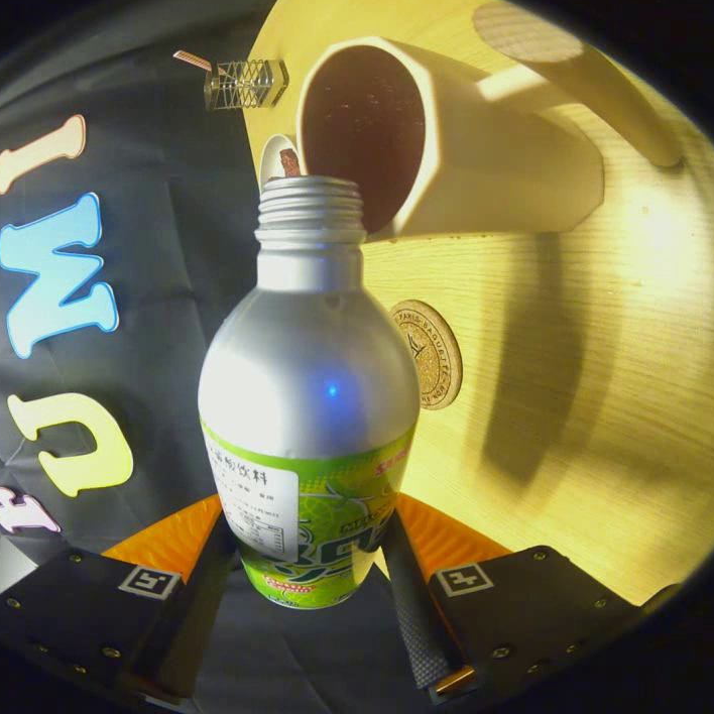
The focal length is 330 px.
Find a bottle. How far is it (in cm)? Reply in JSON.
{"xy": [309, 392], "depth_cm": 7.2}
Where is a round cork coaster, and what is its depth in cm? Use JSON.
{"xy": [436, 354], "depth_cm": 23.8}
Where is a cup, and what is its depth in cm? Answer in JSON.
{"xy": [431, 139], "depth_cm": 4.1}
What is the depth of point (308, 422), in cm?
7.2
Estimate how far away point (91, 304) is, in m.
0.571
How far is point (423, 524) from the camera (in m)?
0.106
